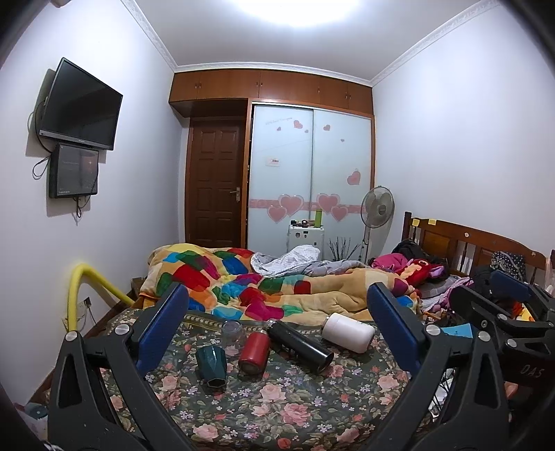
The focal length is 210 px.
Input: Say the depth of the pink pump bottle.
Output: Not in view.
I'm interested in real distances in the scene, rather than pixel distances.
Input: need distance the spot at column 152, row 123 to the spot at column 215, row 198
Output: 141 cm.
Input: i need the depth for the spot at column 134, row 283
Output: 158 cm.
